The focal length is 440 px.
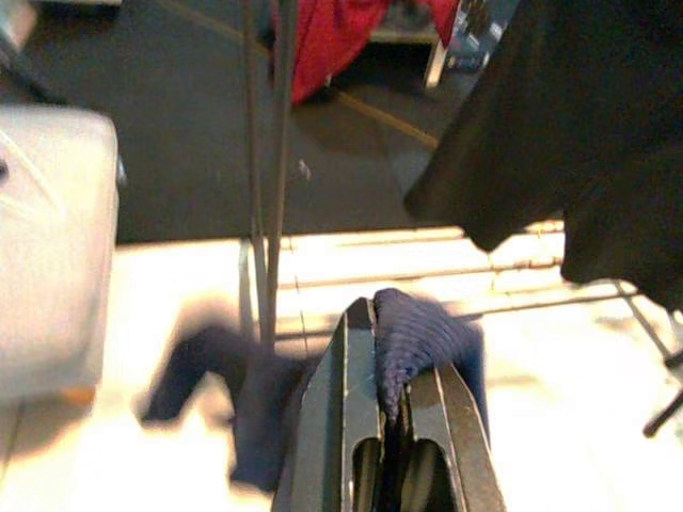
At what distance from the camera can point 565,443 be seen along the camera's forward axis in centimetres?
88.8

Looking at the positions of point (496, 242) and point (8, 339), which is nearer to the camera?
point (8, 339)

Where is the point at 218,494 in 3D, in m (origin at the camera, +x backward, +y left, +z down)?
(-0.756, 0.220, 0.436)

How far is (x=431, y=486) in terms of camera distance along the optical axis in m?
0.068

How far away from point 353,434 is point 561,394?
1066 mm

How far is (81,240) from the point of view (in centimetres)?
64.6

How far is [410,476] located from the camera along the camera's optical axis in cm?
7.0

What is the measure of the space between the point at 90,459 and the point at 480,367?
912mm

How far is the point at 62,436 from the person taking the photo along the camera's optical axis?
0.789 m

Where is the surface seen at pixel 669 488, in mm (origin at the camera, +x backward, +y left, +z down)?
(-859, -673, 486)

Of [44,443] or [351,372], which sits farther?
[44,443]

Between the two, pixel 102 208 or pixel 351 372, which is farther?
pixel 102 208

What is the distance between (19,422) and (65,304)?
405 millimetres

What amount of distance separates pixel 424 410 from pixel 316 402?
0.019 meters

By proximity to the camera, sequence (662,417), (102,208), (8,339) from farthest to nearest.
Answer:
1. (662,417)
2. (102,208)
3. (8,339)

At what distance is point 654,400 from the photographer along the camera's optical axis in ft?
3.215

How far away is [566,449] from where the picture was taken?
2.880 ft

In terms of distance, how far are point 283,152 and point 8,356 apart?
43.3 centimetres

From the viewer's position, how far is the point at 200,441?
0.809 meters

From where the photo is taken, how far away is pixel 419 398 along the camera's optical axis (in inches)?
2.87

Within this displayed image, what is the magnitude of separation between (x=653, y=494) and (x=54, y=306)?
1131 mm

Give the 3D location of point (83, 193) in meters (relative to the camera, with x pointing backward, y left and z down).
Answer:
(-0.708, 0.429, -0.096)

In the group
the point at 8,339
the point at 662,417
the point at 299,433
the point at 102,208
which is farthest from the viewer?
the point at 662,417
